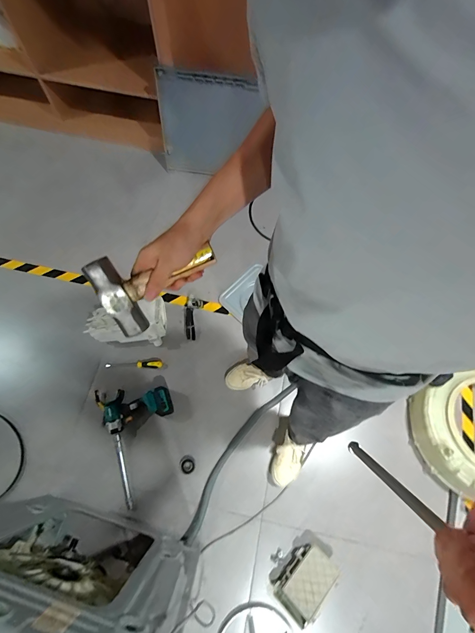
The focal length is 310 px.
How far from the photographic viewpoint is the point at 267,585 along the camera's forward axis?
1.074 m

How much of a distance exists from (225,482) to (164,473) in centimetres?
23.3

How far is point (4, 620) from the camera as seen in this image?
465mm

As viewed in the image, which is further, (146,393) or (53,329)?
(53,329)

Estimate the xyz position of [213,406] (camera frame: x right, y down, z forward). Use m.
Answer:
(-0.099, 0.375, 1.297)

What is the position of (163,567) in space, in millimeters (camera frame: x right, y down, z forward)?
(-191, 649, 807)

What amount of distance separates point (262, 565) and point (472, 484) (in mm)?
785

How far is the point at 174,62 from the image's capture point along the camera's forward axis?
1.285 meters

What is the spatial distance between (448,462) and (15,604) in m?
1.260

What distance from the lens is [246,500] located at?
1.167 m

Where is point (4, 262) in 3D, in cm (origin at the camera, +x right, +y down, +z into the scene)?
(-112.7, -25.9, 150.4)

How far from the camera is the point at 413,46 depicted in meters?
0.155

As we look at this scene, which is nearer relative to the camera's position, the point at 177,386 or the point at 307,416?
the point at 307,416

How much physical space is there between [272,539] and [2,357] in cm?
132.9

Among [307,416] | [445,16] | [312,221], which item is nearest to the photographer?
[445,16]

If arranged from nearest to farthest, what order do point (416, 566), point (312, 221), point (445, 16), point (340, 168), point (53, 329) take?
point (445, 16) < point (340, 168) < point (312, 221) < point (416, 566) < point (53, 329)

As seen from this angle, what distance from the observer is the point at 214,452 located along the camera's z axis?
4.026ft

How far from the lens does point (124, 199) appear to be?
1.934 meters

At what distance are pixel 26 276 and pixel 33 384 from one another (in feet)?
1.653

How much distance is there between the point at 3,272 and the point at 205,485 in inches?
52.17

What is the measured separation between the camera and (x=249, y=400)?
4.297ft

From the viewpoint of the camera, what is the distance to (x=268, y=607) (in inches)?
41.33

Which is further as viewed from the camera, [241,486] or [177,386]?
[177,386]
